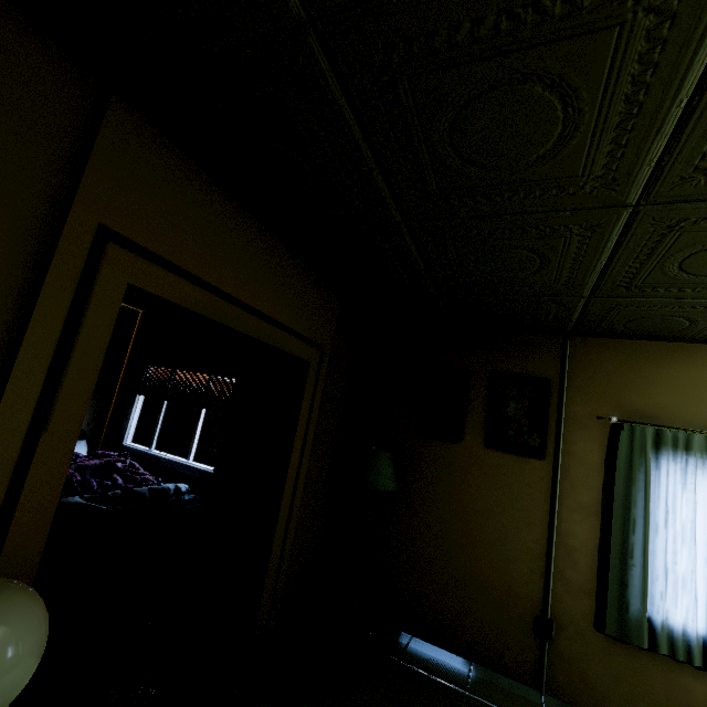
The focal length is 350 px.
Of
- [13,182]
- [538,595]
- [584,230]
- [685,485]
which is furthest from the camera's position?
[538,595]

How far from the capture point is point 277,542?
103 inches

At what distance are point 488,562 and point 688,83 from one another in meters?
3.23

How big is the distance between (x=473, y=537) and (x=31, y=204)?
3.54 meters

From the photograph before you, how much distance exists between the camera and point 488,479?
3141 mm

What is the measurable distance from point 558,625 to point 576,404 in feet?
5.62

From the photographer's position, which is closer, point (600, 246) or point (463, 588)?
point (600, 246)

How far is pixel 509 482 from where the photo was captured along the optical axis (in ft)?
10.1

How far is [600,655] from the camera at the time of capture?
258 cm

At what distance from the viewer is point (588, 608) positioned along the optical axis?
2.67 m

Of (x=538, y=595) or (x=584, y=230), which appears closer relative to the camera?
(x=584, y=230)

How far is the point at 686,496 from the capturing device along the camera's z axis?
2.56 metres

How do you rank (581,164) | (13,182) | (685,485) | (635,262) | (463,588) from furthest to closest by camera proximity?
(463,588) > (685,485) > (635,262) > (581,164) > (13,182)

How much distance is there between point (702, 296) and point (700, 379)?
1.05 m

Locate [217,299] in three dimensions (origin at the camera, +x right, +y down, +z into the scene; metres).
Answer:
(-0.73, -0.29, 1.89)

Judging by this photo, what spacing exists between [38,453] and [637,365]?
384 centimetres

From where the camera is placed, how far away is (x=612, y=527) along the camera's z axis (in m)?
2.69

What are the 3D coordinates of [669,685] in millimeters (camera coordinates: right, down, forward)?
(2158, 2263, 2410)

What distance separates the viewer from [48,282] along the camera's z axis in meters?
1.21

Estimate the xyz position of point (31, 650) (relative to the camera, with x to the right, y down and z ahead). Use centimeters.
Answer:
(-73, 67, 80)

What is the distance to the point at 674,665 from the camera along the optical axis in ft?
7.96

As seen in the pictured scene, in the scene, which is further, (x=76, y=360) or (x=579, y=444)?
(x=579, y=444)

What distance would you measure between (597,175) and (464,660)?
11.6 ft
